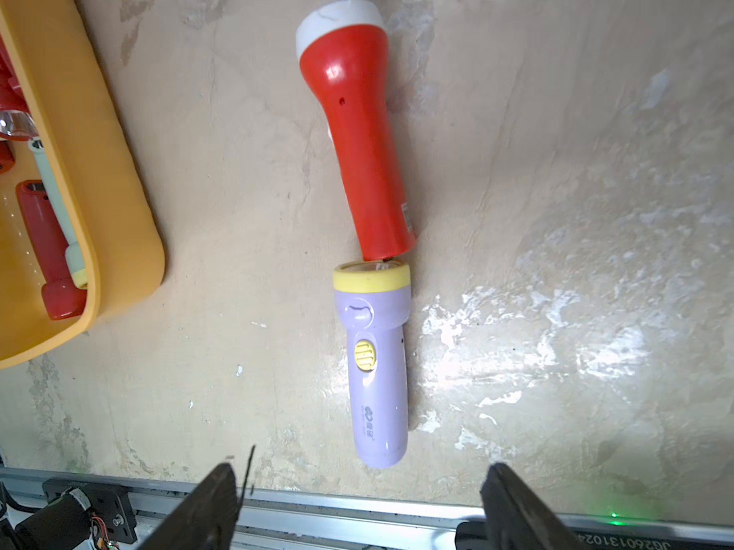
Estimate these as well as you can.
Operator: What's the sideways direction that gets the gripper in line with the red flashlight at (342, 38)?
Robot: left
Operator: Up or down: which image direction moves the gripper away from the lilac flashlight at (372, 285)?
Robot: down
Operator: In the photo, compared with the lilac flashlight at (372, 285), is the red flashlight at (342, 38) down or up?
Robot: up
